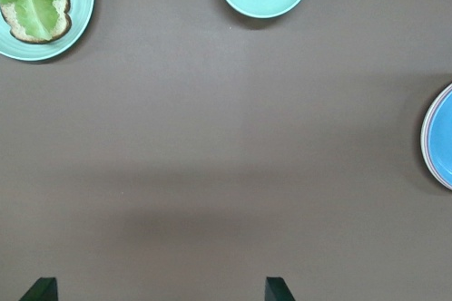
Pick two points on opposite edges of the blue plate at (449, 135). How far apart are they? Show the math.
True size ≈ 15.5 cm
Opposite edges: (446, 88), (446, 187)
Size in the image = 187 − 88 = 99 px
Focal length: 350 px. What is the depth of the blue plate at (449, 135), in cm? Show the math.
Distance = focal length × true size ÷ size in the image = 350 × 15.5 ÷ 99 = 54.8 cm
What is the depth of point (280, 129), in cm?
56.3
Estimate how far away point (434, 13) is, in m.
0.534
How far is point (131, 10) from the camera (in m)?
0.537
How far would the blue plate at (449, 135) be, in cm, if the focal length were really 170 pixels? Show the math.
Distance = focal length × true size ÷ size in the image = 170 × 15.5 ÷ 99 = 26.6 cm
